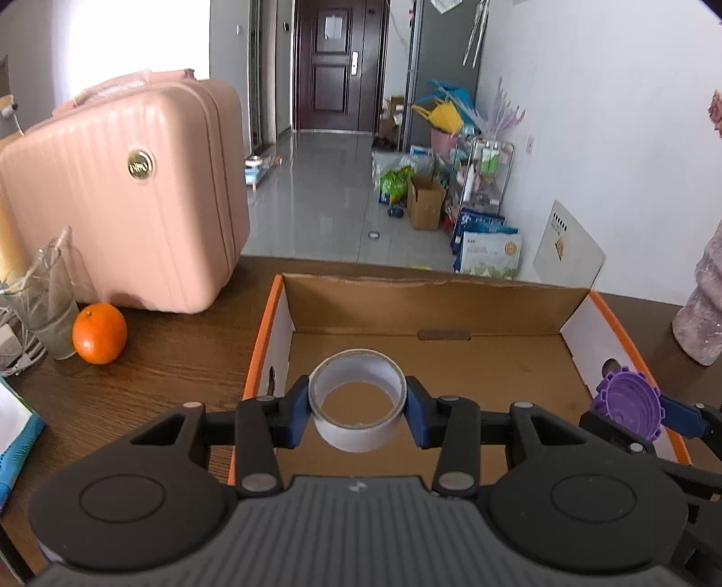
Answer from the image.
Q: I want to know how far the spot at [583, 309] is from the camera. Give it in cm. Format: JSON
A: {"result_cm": 31.5}
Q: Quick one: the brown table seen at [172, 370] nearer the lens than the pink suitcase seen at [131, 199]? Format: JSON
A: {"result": false}
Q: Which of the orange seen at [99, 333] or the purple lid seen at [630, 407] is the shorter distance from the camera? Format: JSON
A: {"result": "purple lid"}
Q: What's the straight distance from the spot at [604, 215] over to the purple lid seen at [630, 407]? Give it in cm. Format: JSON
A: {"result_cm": 103.3}
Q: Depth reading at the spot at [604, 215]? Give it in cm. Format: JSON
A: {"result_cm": 87.6}
